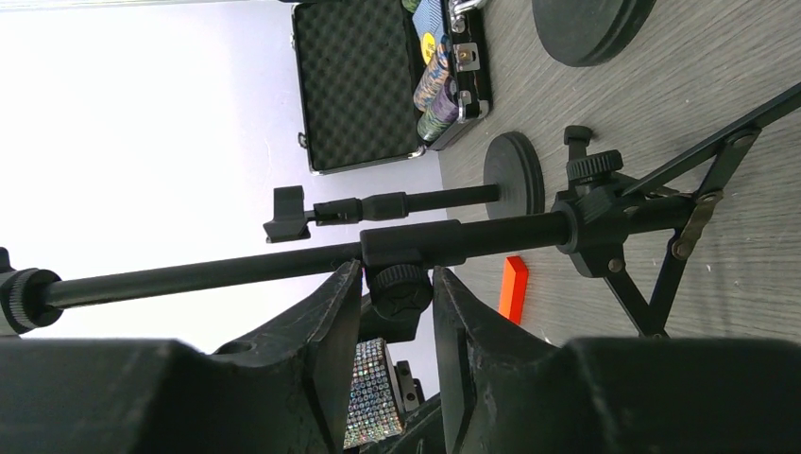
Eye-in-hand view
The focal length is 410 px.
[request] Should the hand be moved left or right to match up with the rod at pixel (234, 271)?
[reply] From what I can see, left.
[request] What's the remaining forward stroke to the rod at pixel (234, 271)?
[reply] Something like 0.006 m.
